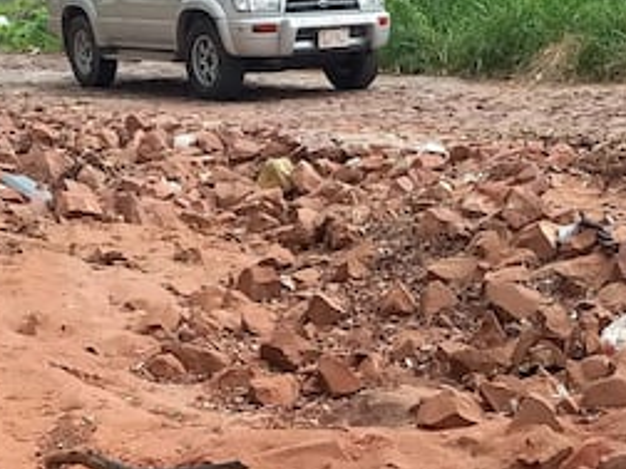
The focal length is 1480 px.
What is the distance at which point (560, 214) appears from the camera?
261 inches

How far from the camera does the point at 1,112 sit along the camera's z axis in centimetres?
1093

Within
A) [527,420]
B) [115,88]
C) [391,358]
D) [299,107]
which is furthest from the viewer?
[115,88]

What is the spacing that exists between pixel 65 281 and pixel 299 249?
1341 millimetres

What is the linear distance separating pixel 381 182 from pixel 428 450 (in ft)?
12.7

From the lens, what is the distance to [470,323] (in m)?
5.90

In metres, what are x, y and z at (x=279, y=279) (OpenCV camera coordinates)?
(-0.15, 0.20, 6.74)

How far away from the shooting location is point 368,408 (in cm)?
494

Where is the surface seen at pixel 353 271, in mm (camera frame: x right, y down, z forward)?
(185, 168, 6661)

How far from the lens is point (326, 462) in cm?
416

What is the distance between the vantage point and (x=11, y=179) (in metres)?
7.79

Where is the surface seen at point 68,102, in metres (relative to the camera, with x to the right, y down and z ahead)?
(-2.13, -1.14, 13.38)

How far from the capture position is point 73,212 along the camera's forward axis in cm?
734

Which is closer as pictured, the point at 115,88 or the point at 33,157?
the point at 33,157

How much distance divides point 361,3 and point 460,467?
9.67 metres

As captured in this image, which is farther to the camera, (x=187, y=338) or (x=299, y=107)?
(x=299, y=107)

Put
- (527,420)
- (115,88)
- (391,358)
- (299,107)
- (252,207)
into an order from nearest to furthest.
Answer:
(527,420) < (391,358) < (252,207) < (299,107) < (115,88)

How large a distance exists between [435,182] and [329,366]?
2.60 m

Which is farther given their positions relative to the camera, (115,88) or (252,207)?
(115,88)

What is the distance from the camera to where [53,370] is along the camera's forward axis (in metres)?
5.38

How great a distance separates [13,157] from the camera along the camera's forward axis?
8493 millimetres

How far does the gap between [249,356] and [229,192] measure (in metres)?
2.39

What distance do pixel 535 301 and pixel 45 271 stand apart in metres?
2.10
